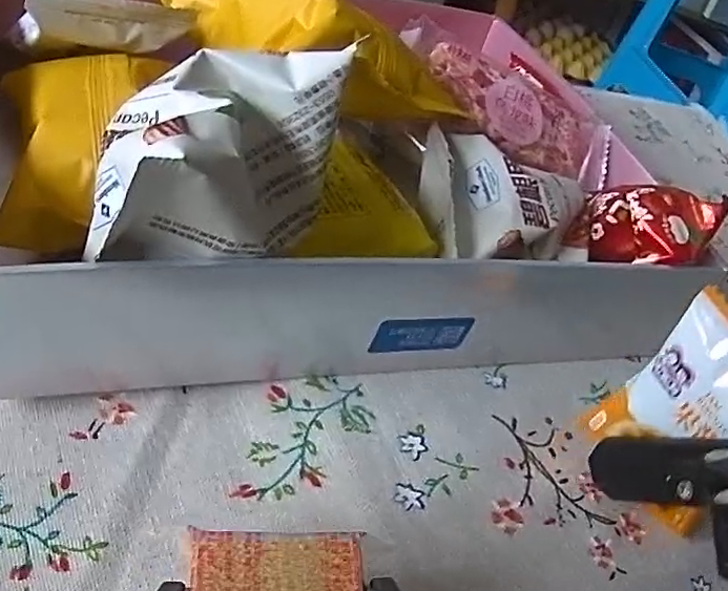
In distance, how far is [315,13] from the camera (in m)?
0.256

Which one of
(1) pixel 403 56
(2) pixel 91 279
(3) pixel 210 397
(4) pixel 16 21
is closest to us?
(2) pixel 91 279

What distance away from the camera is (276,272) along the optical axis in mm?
196

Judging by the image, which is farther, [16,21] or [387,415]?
[16,21]

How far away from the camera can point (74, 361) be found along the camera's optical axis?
194mm

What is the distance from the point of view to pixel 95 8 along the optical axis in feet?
0.850

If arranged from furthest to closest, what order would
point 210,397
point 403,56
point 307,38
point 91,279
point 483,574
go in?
1. point 403,56
2. point 307,38
3. point 210,397
4. point 483,574
5. point 91,279

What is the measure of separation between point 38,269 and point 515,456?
0.485ft

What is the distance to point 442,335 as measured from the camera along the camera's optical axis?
236 mm

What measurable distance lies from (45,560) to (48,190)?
0.349 ft

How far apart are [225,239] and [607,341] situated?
154 millimetres

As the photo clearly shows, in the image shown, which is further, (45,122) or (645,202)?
(645,202)

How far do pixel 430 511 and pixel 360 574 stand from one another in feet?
0.239

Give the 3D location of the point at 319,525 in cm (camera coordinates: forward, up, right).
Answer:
(19.9, -6.0, -1.1)

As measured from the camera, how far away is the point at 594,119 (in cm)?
33.2

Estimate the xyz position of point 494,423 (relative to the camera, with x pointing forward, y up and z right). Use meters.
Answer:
(0.241, -0.039, 0.041)

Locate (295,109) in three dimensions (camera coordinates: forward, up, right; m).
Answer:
(0.192, 0.047, -0.016)

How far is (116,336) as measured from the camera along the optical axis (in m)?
0.193

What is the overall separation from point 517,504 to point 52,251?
0.506ft

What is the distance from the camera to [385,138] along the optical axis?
0.939 feet

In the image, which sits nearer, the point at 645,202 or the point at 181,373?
the point at 181,373

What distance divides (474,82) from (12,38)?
0.598 feet

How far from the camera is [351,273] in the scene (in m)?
0.204
